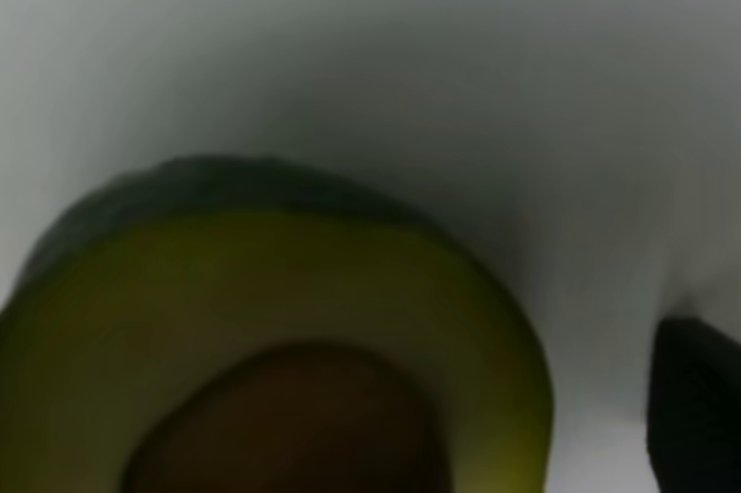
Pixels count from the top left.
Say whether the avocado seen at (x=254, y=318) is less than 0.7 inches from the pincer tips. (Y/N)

N

